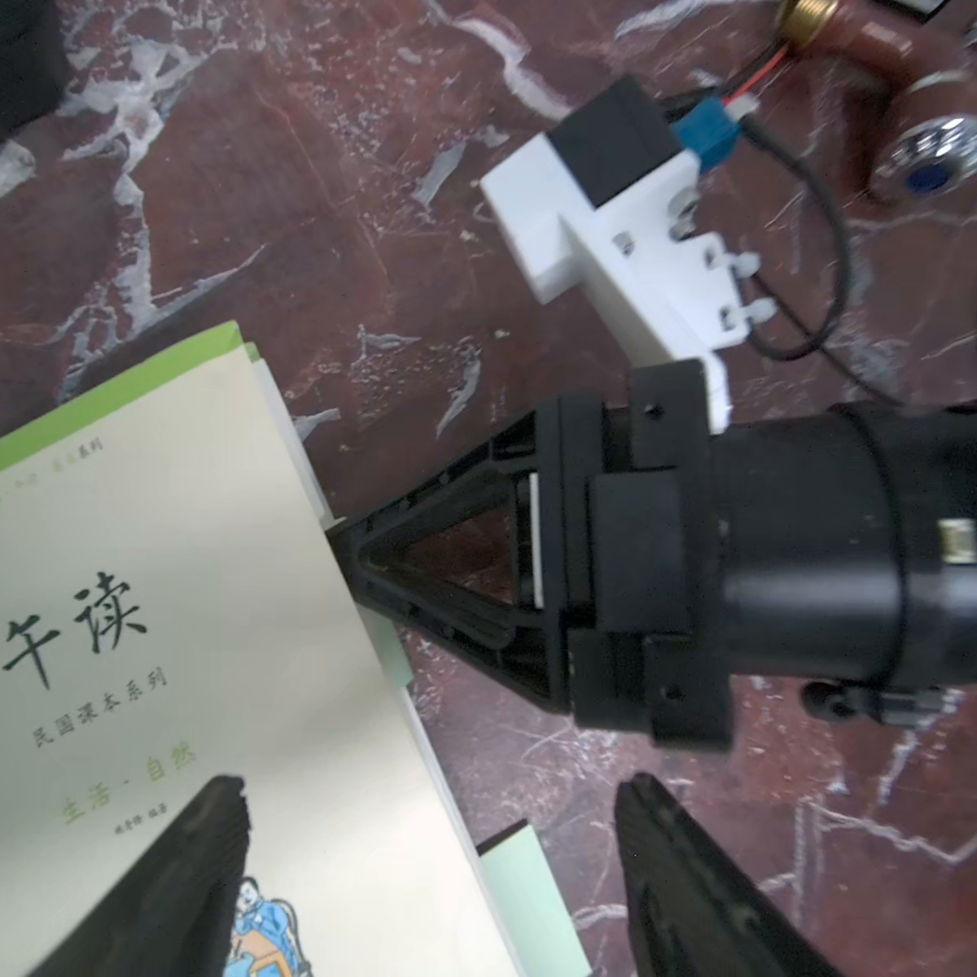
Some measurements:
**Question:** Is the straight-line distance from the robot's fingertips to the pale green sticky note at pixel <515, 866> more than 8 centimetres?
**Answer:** Yes.

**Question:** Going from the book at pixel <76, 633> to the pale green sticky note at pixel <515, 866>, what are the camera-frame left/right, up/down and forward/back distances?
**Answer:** Right: 13.4 centimetres, down: 8.2 centimetres, forward: 2.8 centimetres.

